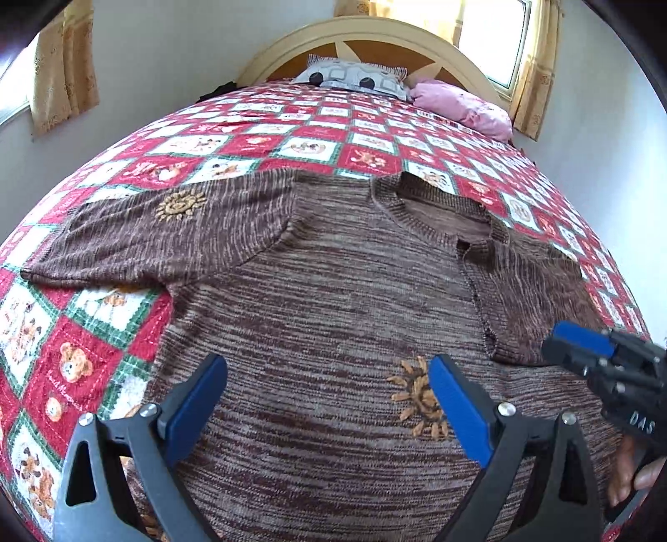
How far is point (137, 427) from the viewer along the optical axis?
0.052m

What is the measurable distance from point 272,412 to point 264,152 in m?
0.332

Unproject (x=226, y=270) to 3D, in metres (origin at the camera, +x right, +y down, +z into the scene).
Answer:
(-0.072, -0.010, 0.174)

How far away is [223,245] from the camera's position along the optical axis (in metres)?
0.193

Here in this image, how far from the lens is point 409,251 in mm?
216

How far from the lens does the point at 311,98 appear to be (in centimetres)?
75.0

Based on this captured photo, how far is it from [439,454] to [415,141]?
574 millimetres

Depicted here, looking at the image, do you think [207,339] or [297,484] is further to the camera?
[207,339]

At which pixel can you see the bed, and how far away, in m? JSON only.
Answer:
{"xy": [259, 145], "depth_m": 0.343}

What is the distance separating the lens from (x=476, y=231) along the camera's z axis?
0.856 ft

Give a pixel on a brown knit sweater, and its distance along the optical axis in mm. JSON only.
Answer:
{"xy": [333, 301], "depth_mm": 171}

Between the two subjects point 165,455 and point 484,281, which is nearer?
point 165,455

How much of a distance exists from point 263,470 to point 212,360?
59 millimetres

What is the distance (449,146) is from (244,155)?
51.2 cm

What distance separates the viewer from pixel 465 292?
0.193 m

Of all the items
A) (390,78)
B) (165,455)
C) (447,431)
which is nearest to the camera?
(165,455)

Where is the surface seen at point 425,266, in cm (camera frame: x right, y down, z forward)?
(8.4, -1.5, 20.7)

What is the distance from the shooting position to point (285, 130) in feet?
1.310

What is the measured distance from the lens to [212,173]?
28.5 cm
